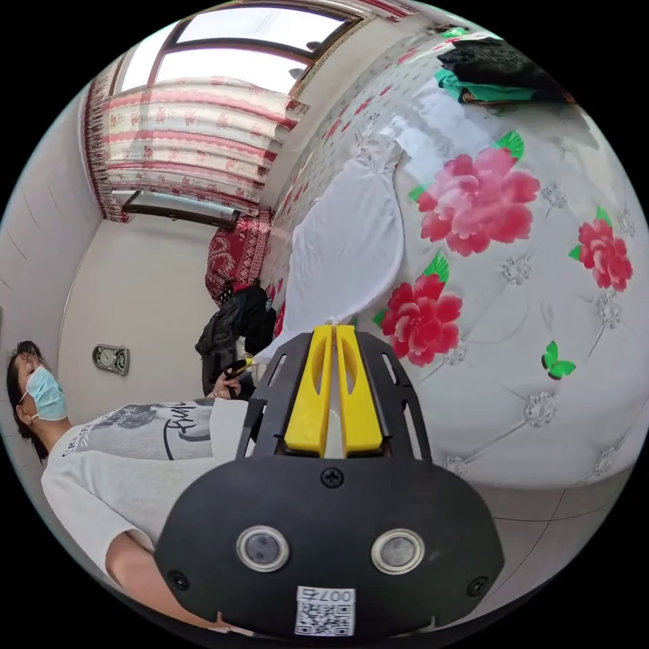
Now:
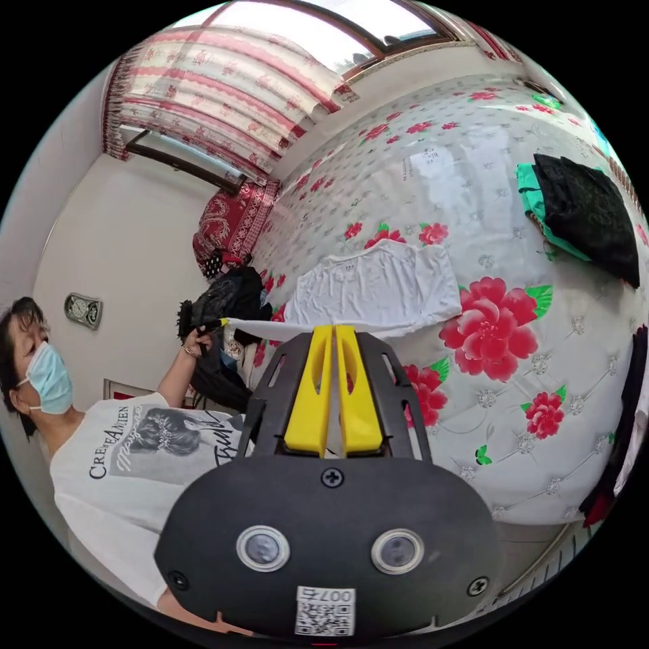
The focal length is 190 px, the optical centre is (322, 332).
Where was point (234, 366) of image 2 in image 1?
[250, 379]
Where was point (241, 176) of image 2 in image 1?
[234, 212]
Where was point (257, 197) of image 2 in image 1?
[253, 227]
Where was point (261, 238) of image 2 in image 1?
[265, 262]
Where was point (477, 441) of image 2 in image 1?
[535, 339]
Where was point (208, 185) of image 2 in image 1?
[207, 227]
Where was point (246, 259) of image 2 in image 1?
[254, 284]
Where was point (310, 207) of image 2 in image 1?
[295, 214]
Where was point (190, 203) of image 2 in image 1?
[195, 247]
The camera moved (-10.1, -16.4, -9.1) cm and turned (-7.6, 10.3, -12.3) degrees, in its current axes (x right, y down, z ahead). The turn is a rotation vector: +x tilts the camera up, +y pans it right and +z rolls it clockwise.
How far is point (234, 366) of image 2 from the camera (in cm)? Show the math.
In image 1: (250, 379)
Lens distortion: small
With the camera's turn undone = (250, 379) rotated by (7.6, -10.3, 12.3) degrees = (203, 335)
Disparity in x = 203 - 234 = -31 px
Pixels from centre = 203 - 322 = -119 px
Depth = (focal length × move right - pixels from centre × move ahead) / disparity = (190 × (-10.1) - (-119) × (-9.1)) / (-31) = (-1919 - 1082.9) / (-31) = -3001.9 / (-31) = 96.8 cm
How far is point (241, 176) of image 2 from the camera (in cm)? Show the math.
In image 1: (234, 212)
Lens distortion: too large to triangulate
Estimated depth ≈ 150.3 cm
